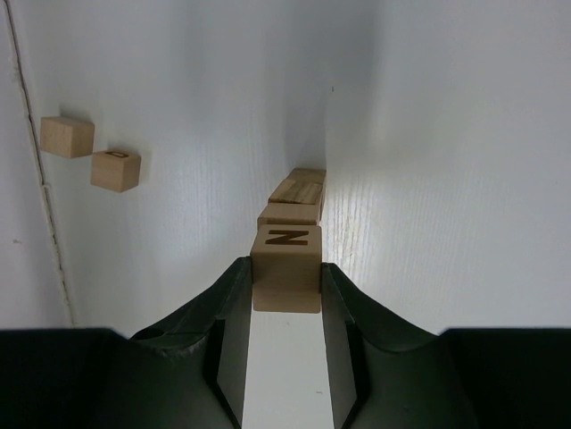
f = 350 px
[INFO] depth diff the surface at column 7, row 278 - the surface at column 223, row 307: 29.3 centimetres
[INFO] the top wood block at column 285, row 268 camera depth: 14.4 centimetres
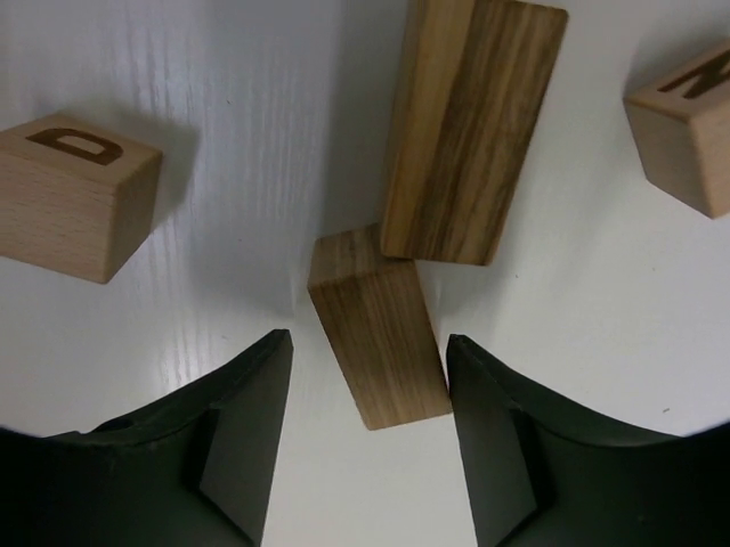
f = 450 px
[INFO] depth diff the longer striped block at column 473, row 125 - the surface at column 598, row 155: -3.3 centimetres
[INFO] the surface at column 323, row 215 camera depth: 13.8 centimetres
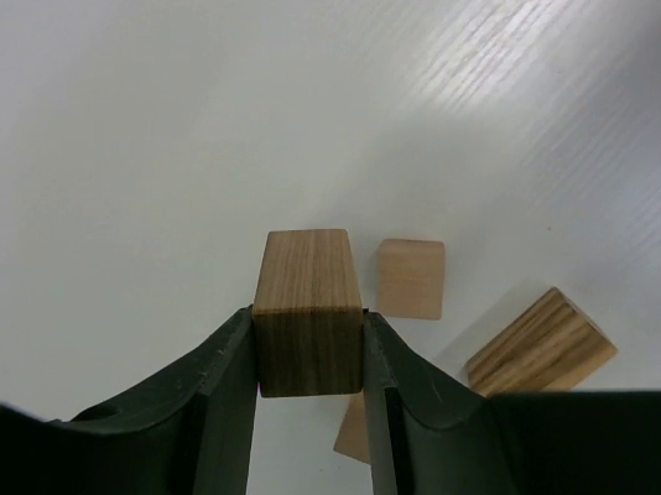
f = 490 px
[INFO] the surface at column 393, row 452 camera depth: 7.7 centimetres
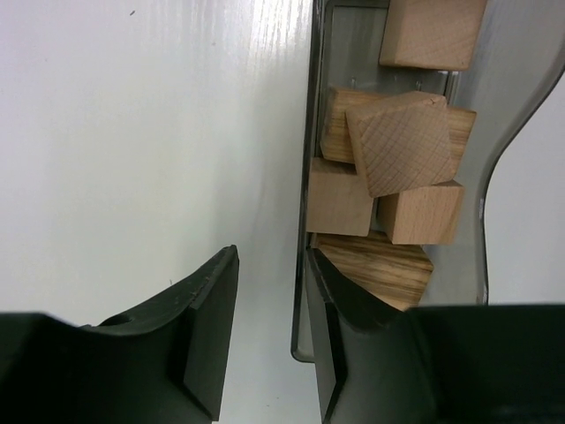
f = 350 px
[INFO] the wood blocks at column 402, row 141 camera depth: 13.0 centimetres
